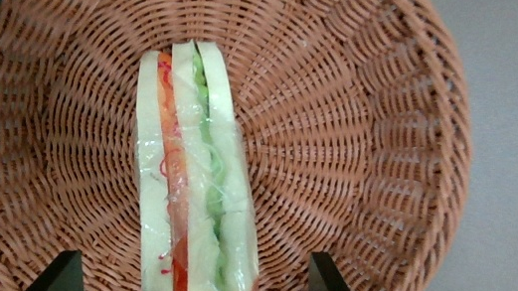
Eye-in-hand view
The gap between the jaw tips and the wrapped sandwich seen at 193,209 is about 2 centimeters.
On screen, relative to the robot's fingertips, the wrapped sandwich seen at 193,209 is higher.
